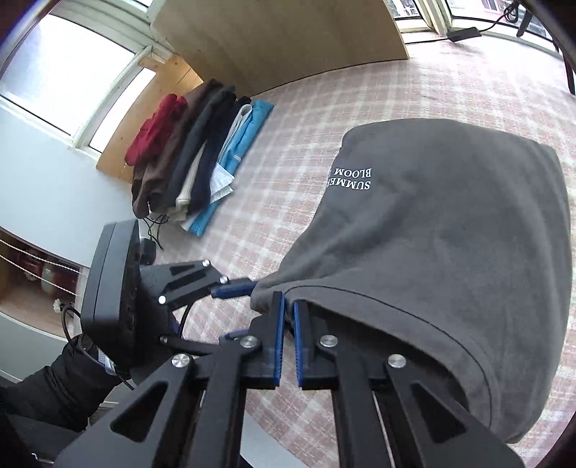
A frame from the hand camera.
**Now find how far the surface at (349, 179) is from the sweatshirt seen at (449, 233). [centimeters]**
Just about 10.0 centimeters.

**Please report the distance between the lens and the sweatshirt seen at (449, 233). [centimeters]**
The sweatshirt seen at (449, 233) sits about 12.6 centimeters away.

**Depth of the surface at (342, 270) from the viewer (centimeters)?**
The depth is 16.0 centimeters.

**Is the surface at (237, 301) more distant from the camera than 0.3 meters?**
nope

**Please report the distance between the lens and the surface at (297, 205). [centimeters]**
About 24.4 centimeters from the camera.

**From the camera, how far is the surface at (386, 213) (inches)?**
Looks like 6.1 inches.

